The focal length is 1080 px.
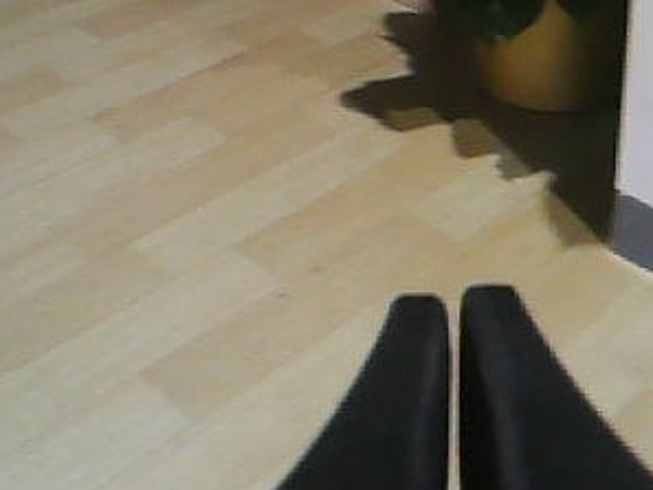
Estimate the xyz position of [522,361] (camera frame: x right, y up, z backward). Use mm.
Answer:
(18, -11, -101)

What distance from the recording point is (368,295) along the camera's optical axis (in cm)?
155.5

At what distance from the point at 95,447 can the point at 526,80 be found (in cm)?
92.3

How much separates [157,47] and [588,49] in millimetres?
896

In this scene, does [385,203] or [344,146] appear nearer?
[385,203]

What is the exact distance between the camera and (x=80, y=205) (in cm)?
177.9

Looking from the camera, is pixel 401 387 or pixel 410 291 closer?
pixel 401 387

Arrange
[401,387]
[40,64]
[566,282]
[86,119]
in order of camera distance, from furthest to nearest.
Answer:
[40,64] > [86,119] > [566,282] > [401,387]

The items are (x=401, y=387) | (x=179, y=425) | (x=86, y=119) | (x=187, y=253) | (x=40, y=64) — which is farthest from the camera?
(x=40, y=64)

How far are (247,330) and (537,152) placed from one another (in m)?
0.60

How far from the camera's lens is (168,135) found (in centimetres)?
193.3

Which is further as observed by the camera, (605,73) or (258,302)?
(605,73)

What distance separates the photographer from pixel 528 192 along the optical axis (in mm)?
1721

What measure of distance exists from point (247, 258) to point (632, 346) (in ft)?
1.87

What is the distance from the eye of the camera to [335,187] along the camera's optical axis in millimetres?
1774

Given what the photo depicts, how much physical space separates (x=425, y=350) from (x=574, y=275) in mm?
1490

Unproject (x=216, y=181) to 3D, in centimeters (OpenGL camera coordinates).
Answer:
(-17.8, 10.5, -181.5)

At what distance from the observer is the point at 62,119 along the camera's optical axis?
78.64 inches

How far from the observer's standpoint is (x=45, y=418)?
1423mm

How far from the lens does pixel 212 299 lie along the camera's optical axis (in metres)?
1.58

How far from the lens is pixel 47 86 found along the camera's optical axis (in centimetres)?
210.2

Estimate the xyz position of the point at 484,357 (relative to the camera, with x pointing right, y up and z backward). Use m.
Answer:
(0.015, -0.010, -0.102)
